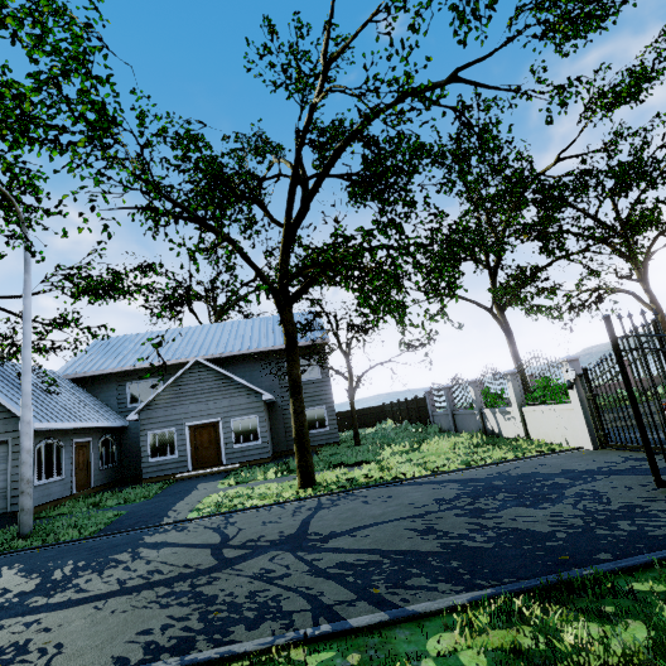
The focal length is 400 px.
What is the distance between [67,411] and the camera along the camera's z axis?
57.9 ft

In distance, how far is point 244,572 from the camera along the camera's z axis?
600 centimetres

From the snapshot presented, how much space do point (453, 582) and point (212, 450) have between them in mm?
17099

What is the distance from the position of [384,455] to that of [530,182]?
56.9 ft

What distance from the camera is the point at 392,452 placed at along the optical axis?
15.4 meters

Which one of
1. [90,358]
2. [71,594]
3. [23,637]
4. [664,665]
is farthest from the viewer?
[90,358]

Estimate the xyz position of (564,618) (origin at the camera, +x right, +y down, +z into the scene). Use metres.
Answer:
(1.95, 2.41, 3.47)

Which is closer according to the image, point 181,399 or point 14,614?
point 14,614

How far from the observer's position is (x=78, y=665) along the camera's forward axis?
4137 millimetres

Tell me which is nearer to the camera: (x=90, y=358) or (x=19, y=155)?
(x=19, y=155)

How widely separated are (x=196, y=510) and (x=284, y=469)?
4651mm

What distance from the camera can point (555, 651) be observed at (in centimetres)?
316

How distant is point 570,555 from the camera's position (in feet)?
15.9

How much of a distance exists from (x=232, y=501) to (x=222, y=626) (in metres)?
7.72

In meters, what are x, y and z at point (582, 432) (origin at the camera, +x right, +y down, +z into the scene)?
(7.02, 2.79, 11.50)

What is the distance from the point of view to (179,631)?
4.50 meters

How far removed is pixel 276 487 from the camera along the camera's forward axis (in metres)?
12.6

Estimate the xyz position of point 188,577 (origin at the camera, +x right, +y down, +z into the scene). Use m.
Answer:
(-2.18, 3.68, 6.16)

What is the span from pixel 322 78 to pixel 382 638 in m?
11.4

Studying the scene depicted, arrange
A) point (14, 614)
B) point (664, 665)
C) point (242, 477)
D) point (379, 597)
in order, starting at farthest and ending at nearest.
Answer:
point (242, 477) → point (14, 614) → point (379, 597) → point (664, 665)

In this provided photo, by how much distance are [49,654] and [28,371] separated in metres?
9.97

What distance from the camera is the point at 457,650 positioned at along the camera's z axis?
3317mm

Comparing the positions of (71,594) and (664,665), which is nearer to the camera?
(664,665)
